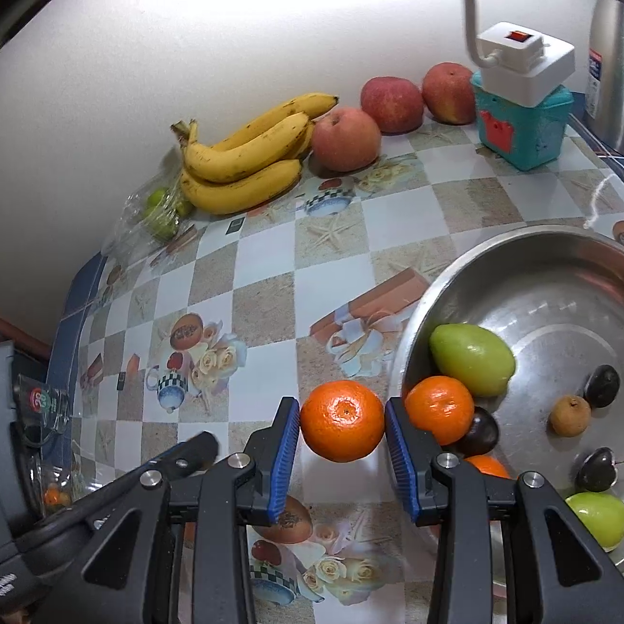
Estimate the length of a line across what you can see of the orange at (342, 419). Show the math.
Physical span ≈ 3.5 cm
Edge pixels: (342, 380), (342, 462)
Span in the image = 462 − 380 = 82 px
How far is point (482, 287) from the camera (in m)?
0.18
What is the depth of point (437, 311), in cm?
17.0
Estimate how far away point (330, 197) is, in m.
0.27
